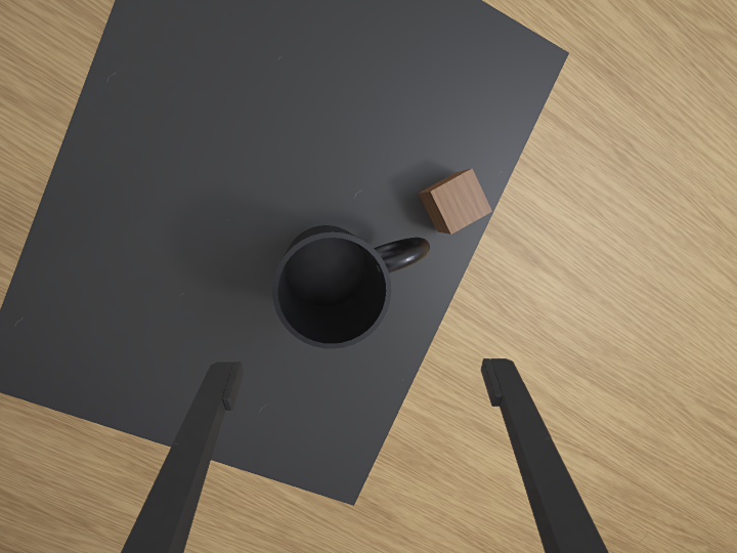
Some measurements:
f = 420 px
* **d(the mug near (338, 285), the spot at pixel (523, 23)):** 24.6cm
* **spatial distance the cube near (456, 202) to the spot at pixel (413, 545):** 30.8cm
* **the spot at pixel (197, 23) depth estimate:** 29.3cm
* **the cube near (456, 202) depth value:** 30.2cm
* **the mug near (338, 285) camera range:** 33.1cm
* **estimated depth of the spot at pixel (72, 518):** 33.7cm
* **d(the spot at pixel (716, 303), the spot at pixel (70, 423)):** 55.7cm
